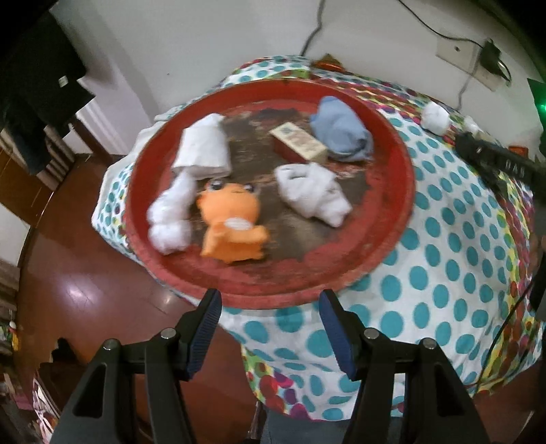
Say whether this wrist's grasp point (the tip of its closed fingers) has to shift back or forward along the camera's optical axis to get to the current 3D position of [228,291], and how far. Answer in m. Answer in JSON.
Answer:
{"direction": "forward", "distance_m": 0.040}

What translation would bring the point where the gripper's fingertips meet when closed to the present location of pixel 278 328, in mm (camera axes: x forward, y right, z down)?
(29, 7, 41)

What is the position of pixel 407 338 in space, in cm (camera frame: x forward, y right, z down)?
(13.9, 12.0, 9.0)

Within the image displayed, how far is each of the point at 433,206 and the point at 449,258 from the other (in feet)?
0.211

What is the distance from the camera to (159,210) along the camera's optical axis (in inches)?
6.80

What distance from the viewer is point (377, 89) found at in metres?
0.296

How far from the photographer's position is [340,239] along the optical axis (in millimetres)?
185

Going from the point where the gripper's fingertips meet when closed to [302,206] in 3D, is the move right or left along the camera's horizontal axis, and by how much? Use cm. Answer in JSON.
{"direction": "right", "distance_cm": 2.8}

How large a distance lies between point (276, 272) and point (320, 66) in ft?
1.441

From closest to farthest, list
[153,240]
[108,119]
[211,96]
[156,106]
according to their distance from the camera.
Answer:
[153,240]
[211,96]
[156,106]
[108,119]

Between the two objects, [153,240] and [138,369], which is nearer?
[138,369]

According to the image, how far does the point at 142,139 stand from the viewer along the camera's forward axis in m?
0.525

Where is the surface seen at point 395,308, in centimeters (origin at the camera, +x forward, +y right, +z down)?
(15.2, 11.0, 6.4)

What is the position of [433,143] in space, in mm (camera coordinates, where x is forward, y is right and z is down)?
(229, 255, -144)

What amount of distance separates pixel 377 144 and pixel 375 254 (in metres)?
0.164

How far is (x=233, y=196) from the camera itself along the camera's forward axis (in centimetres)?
16.5

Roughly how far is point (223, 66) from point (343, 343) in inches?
25.11

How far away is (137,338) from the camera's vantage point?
0.714m

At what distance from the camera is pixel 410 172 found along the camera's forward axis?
16.5cm

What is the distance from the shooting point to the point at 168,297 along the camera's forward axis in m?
0.782

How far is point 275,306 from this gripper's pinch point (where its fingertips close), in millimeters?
12

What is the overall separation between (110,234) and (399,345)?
1.810 ft

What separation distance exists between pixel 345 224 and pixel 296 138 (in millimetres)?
104

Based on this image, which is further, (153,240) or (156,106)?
(156,106)

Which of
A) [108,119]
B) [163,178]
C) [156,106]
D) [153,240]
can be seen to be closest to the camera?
[153,240]

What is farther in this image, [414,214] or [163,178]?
[163,178]

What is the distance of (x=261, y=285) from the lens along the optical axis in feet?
0.576
